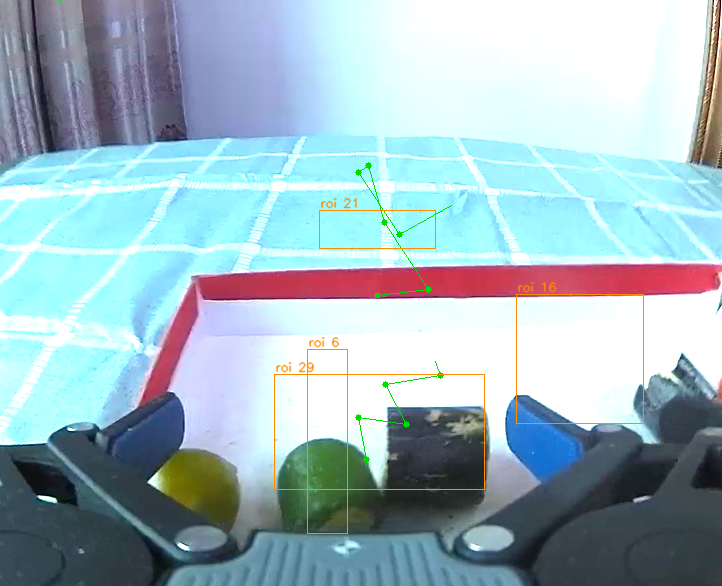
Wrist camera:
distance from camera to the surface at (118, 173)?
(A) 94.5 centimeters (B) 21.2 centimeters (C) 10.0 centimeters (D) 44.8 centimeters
D
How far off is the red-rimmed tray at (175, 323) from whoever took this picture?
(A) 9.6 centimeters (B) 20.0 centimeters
B
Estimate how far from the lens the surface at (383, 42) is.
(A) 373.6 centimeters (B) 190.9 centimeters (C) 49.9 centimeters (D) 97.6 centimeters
D
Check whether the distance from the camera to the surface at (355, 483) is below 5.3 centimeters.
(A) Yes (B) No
B
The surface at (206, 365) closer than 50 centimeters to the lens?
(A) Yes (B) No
A
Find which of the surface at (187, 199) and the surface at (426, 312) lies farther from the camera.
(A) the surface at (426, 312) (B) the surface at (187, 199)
B
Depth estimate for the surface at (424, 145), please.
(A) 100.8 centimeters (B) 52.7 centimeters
B
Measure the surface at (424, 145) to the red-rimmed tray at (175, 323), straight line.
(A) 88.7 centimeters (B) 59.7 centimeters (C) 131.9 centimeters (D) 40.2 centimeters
D
